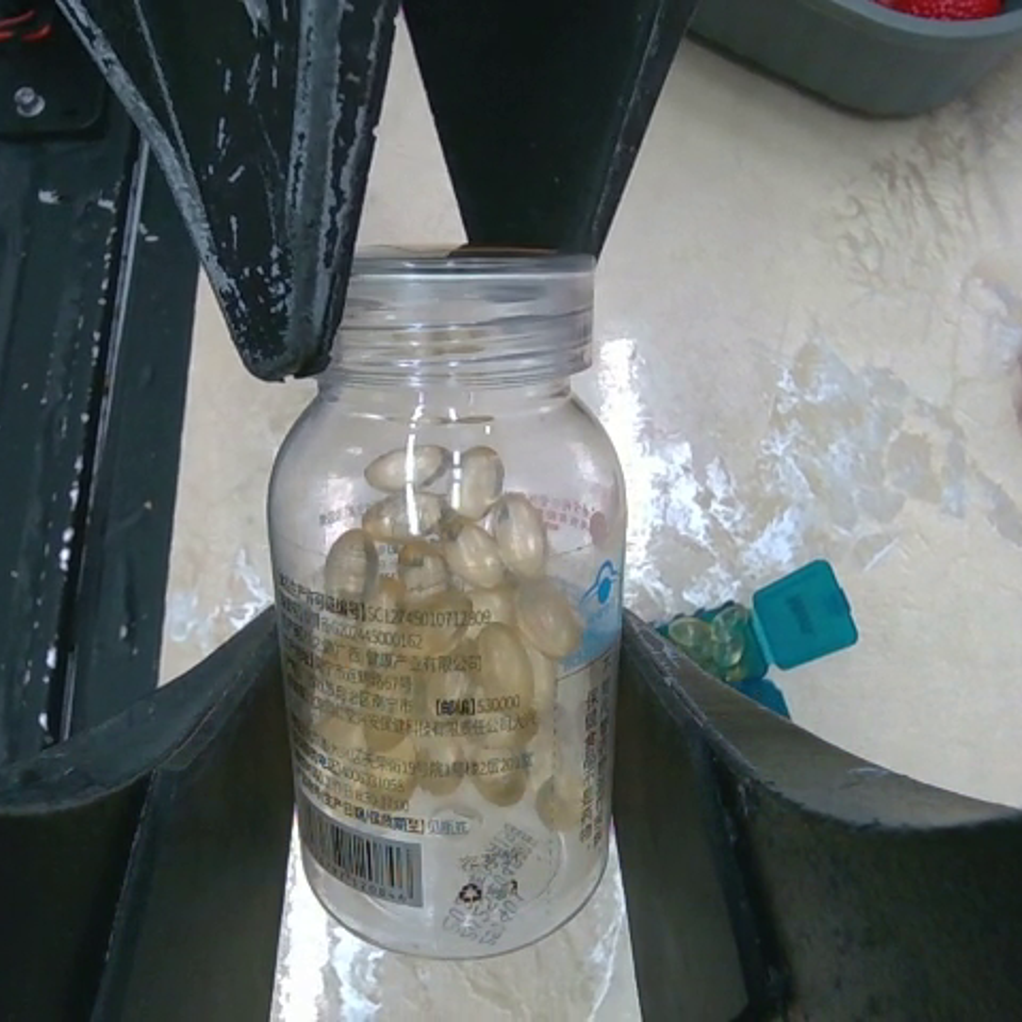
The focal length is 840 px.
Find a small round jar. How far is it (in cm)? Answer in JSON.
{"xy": [450, 505], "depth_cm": 9.9}
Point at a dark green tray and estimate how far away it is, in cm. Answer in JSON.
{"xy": [880, 62], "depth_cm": 33.9}
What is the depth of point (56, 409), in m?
0.356
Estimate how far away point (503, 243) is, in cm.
11.8
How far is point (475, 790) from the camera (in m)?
0.108
